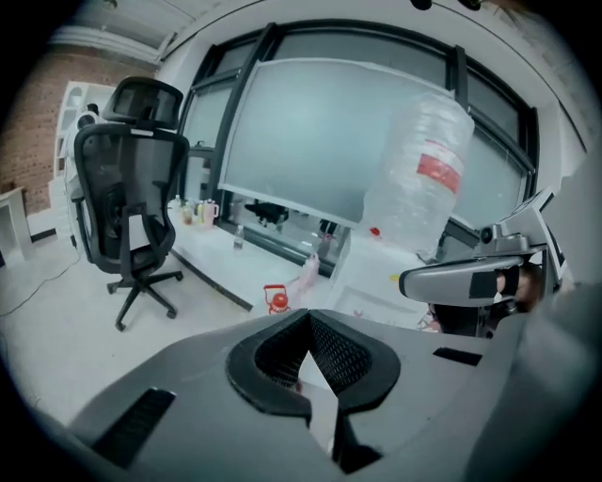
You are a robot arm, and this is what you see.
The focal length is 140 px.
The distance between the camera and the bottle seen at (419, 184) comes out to 28.3 centimeters.
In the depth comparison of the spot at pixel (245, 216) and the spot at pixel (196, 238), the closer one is the spot at pixel (196, 238).
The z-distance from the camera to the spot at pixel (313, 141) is 86.0 centimeters.
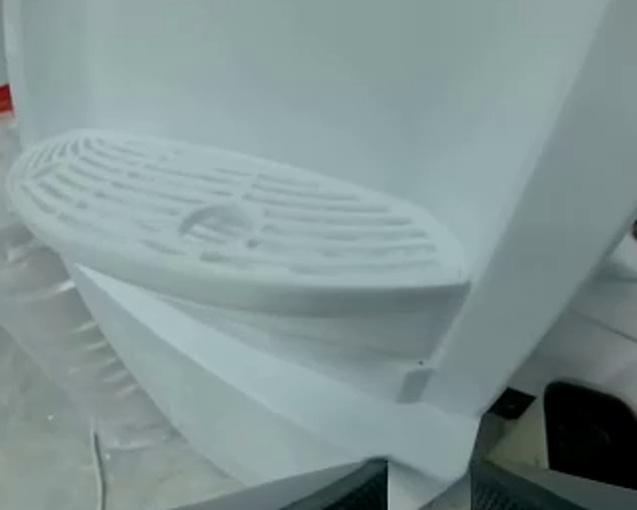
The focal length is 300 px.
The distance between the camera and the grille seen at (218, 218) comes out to 10.1 centimeters.
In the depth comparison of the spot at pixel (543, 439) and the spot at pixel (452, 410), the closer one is the spot at pixel (452, 410).
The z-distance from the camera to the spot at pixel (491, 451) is 34.7 centimeters.
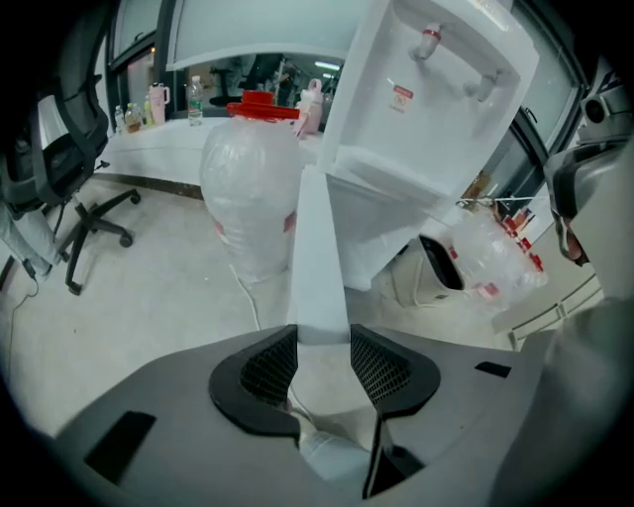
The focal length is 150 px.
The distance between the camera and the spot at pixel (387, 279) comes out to 66.5 centimeters.
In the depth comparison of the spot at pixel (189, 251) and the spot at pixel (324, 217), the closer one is the spot at pixel (324, 217).
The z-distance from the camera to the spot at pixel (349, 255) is 58.6 centimeters.
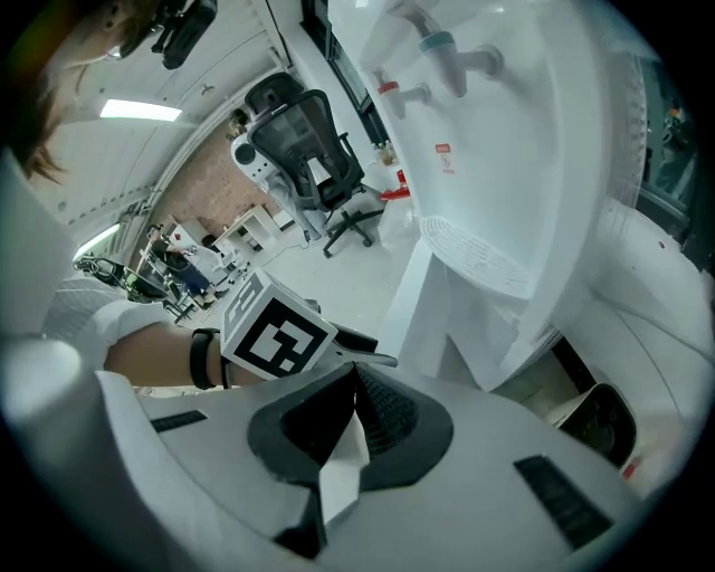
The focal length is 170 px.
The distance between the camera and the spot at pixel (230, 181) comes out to 260.7 centimeters.
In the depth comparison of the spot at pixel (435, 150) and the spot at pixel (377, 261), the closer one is the spot at pixel (435, 150).
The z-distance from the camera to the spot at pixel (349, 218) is 140.4 centimeters.
